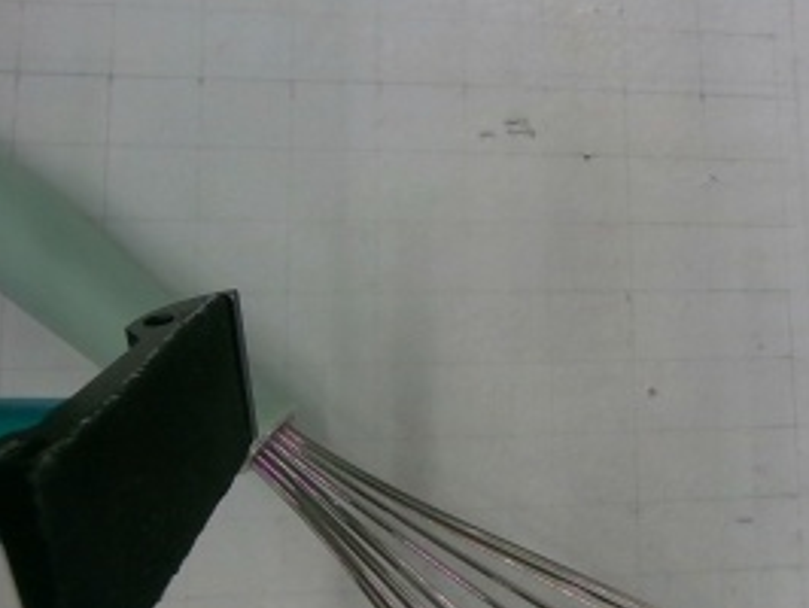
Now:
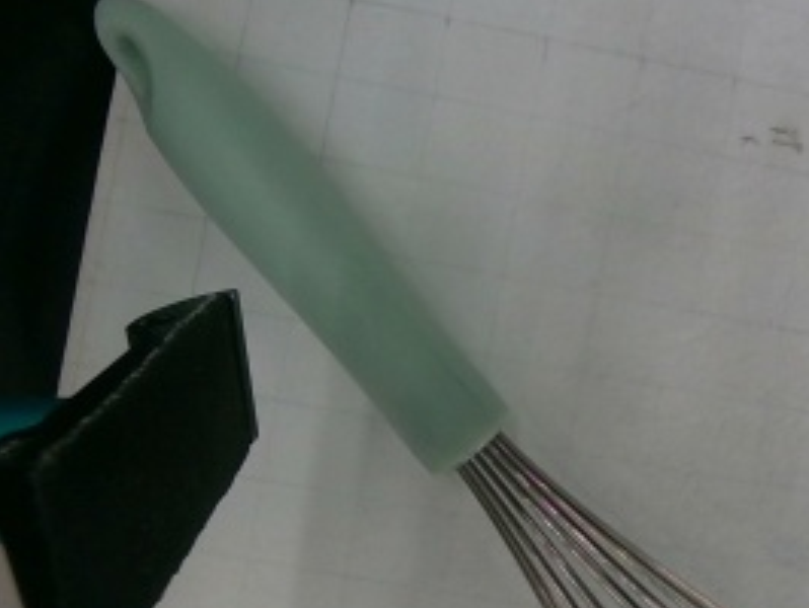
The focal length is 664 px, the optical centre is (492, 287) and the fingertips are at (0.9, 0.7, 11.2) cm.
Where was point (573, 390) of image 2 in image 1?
[371, 382]
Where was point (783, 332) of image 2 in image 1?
[550, 295]
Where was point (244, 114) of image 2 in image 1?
[15, 190]
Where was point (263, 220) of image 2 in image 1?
[44, 282]
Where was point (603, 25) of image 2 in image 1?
[340, 61]
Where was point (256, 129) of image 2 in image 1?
[29, 202]
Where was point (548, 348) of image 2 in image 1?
[341, 348]
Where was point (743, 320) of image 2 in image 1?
[513, 291]
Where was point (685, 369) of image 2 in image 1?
[469, 344]
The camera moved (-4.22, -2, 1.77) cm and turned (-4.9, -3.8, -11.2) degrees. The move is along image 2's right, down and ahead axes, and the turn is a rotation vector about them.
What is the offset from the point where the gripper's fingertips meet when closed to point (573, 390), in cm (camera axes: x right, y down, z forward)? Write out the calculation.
Same point in image 1: (371, 382)
Lens distortion: small
Without the rotation = (371, 382) rotated by (4.9, 3.8, 11.2) degrees = (406, 304)
Shift in x = 406 - 573 = -167 px
Pixels from centre = 406 - 492 = -86 px
Depth = (focal length * move right - pixels from centre * move ahead) / shift = (664 * (-4.22) - (-86) * 1.77) / (-167) = (-2802.08 - (-152.22)) / (-167) = -2649.86 / (-167) = 15.9 cm
Right of the camera = (x - centre x) * depth / focal length = (573 - 492) * 15.9 / 664 = 1.9 cm
Down from the camera = (y - centre y) * depth / focal length = (390 - 287) * 15.9 / 664 = 2.5 cm
From the fingertips = (right, down, depth) - fingertips = (1.9, 2.5, 15.9) - (0.9, 0.7, 11.2) = (1.0, 1.8, 4.7) cm
Between the fingers? no
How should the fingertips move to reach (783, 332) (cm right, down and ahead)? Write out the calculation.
Same point in image 1: (550, 295)
Lens distortion: small
Without the rotation = (550, 295) rotated by (4.9, 3.8, 11.2) degrees = (597, 254)
Shift in x = 597 - 783 = -186 px
Pixels from centre = 597 - 492 = 105 px
Depth = (focal length * move right - pixels from centre * move ahead) / shift = (664 * (-4.22) - 105 * 1.77) / (-186) = (-2802.08 - 185.85) / (-186) = -2987.93 / (-186) = 16.1 cm
Right of the camera = (x - centre x) * depth / focal length = (783 - 492) * 16.1 / 664 = 7.1 cm
Down from the camera = (y - centre y) * depth / focal length = (332 - 287) * 16.1 / 664 = 1.1 cm
From the fingertips = (right, down, depth) - fingertips = (7.1, 1.1, 16.1) - (0.9, 0.7, 11.2) = (6.2, 0.4, 4.9) cm
Between the fingers? no
